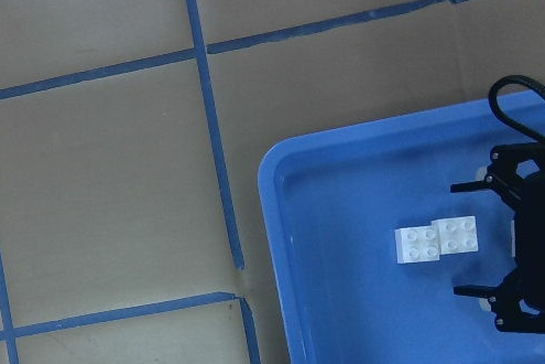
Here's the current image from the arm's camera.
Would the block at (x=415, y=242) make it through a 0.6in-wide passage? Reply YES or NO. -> NO
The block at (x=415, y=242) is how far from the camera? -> 466mm
